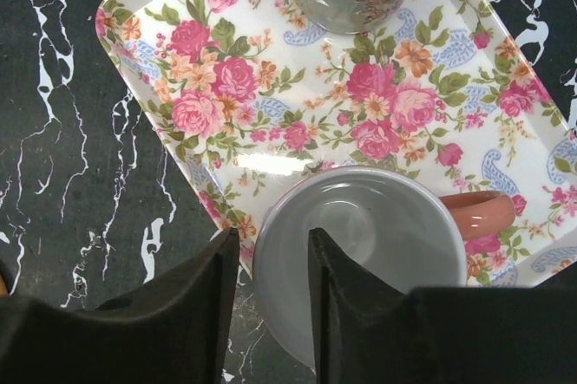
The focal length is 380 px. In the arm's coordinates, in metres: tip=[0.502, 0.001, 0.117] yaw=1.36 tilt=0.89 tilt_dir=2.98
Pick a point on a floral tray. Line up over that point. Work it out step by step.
Floral tray: pixel (278, 100)
Where the gripper would land: (271, 235)
Offset right in the picture ~ -0.003 m
Offset up in the picture ~ 0.078 m
Picture right, in the arm's axes = (cos(yaw), sin(yaw)) = (cos(1.36), sin(1.36)) = (0.209, 0.978)
Picture up, in the arm's axes = (-sin(yaw), cos(yaw)) = (-0.978, 0.209)
Move = offset right * picture right + offset up * picture up = -0.003 * (0.209, 0.978) + 0.078 * (-0.978, 0.209) = (-0.077, 0.013) m
Goal = tip + move = (0.502, 0.001) + (-0.077, 0.013) = (0.425, 0.014) m
Distance to move = sqrt((-0.077)**2 + 0.013**2) = 0.078 m
Lined up before moving (within 0.02 m)? 0.078 >= 0.02, so no
